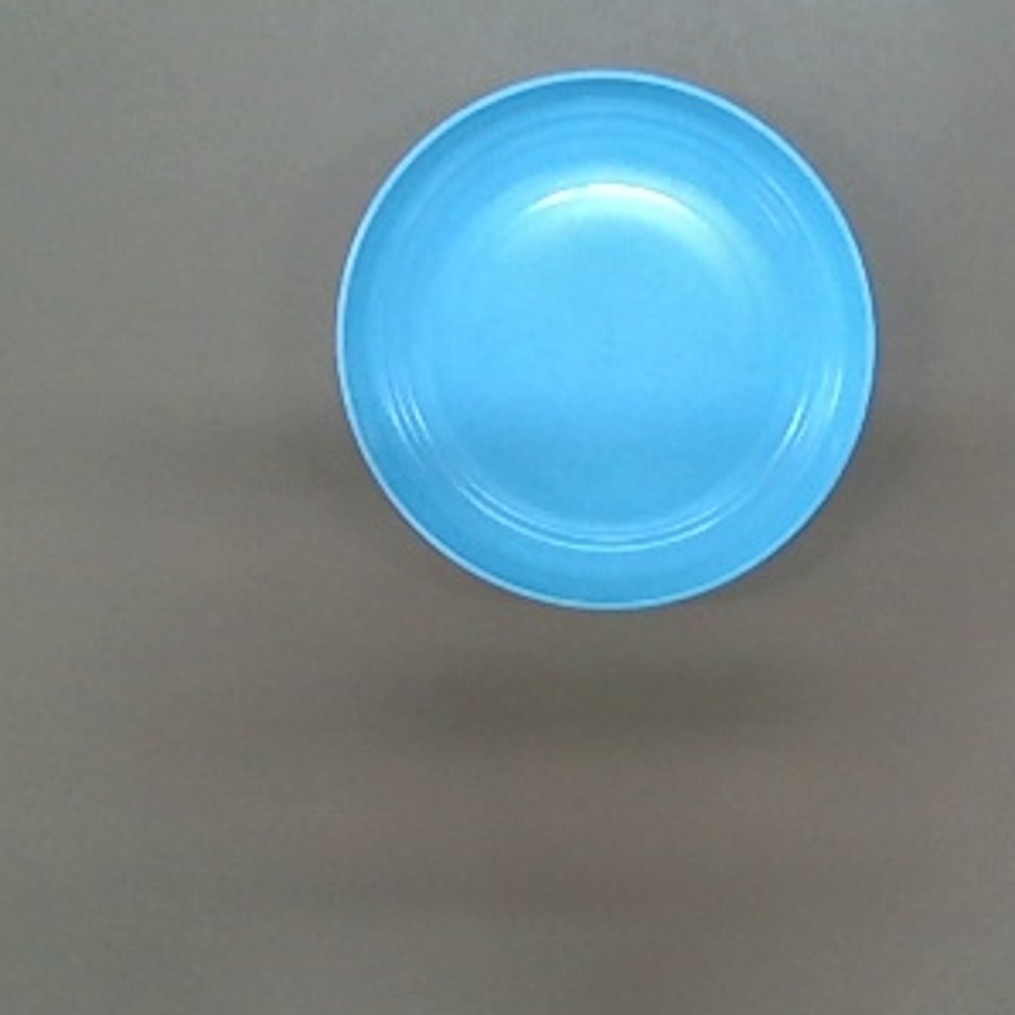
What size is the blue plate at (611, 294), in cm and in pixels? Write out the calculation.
Physical size ~ 19.7 cm
Edges: (338, 340), (873, 340)
Apparent size = 873 - 338 = 535 px
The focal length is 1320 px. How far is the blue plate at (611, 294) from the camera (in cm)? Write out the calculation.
Distance from the camera = focal length * physical size / apparent size = 1320 * 19.7 / 535 = 48.6 cm
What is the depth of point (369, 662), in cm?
54.9
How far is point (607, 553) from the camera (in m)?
0.521
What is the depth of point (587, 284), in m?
0.495
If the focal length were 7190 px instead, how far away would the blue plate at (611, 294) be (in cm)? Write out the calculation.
Distance from the camera = focal length * physical size / apparent size = 7190 * 19.7 / 535 = 264.8 cm
